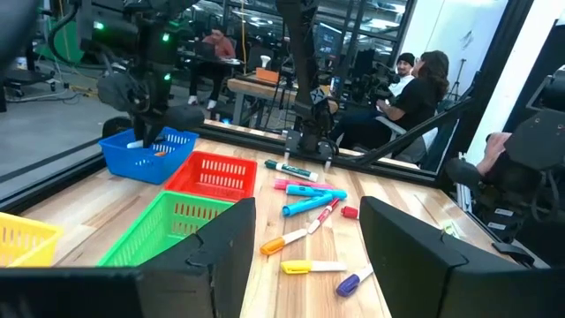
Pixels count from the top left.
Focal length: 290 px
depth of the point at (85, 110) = 3321mm.
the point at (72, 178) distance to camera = 426mm.
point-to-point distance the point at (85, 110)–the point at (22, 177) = 1725mm.
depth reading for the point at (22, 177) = 1867mm.
